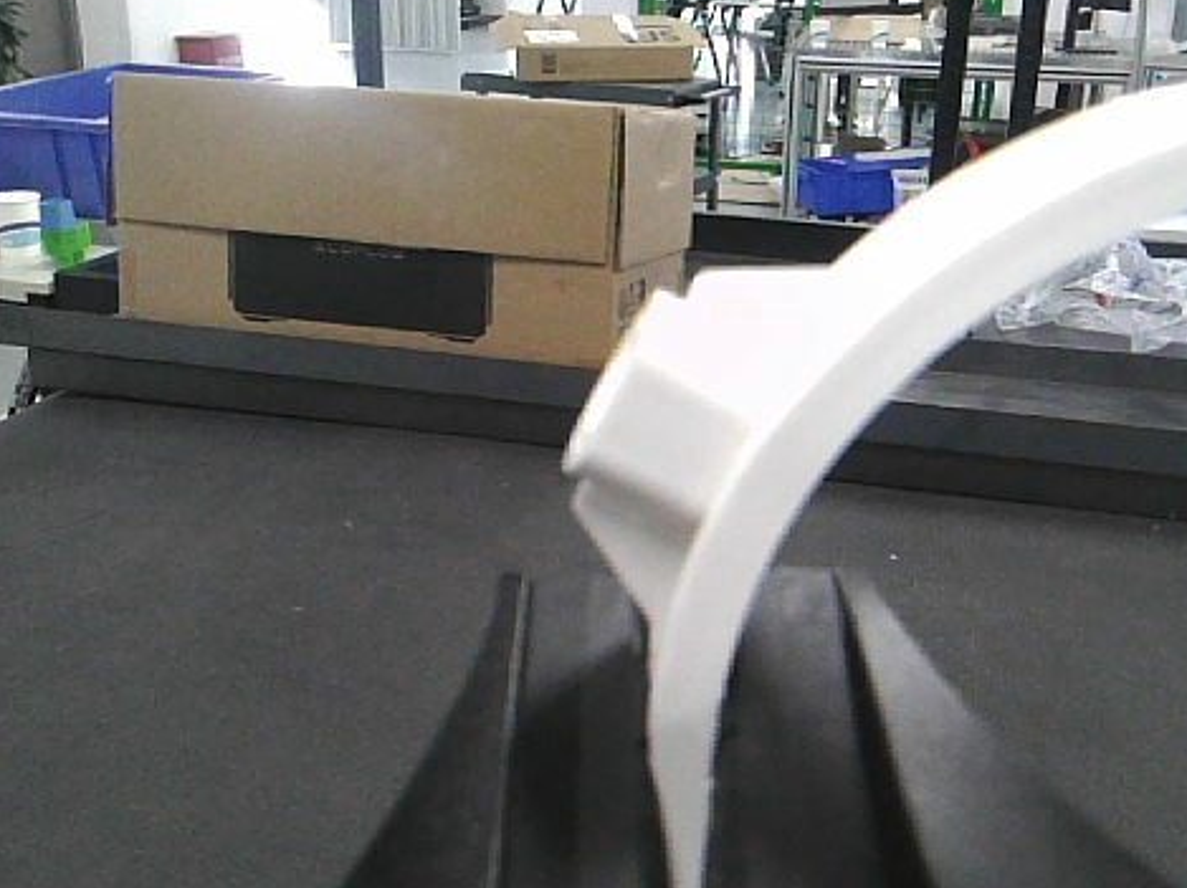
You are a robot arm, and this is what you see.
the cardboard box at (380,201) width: 8.5 in.
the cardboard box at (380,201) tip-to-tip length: 19.7 in.
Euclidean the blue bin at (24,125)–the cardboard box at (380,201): 37.0 in.
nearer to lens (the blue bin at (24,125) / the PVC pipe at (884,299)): The PVC pipe.
